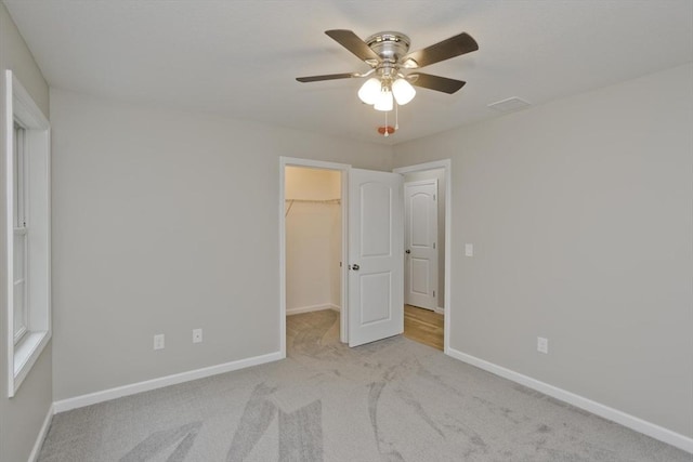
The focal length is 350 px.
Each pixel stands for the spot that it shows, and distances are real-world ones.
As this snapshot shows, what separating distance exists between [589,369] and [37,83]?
166 inches

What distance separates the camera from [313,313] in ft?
17.5

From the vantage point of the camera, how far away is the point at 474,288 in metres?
3.44

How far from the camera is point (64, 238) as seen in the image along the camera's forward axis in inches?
102

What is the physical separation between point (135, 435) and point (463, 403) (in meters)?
2.29

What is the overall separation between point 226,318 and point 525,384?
2.69 metres

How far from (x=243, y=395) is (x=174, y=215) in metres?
1.59

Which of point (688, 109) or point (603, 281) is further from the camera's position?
point (603, 281)

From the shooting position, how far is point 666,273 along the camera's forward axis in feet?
7.37

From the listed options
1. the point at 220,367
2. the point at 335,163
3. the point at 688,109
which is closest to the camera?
the point at 688,109

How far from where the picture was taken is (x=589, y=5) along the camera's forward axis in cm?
158

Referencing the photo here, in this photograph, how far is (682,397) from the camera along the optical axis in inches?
85.9

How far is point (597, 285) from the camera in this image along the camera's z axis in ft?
8.43

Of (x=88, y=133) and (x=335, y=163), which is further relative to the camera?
(x=335, y=163)

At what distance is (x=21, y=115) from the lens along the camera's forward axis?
2043mm

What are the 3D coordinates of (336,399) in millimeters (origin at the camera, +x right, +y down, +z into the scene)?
(-80, 1307, 2721)

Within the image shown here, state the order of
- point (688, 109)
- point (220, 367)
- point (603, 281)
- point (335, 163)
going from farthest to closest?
point (335, 163)
point (220, 367)
point (603, 281)
point (688, 109)

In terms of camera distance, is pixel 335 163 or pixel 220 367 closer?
pixel 220 367

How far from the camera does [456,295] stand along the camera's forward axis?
362 centimetres

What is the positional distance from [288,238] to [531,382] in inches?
140

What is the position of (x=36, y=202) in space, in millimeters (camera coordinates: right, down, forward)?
(-2079, -189, 2357)

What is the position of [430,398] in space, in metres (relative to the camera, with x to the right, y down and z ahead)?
(0.65, 1.31, 2.74)

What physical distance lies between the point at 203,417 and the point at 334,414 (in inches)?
36.3
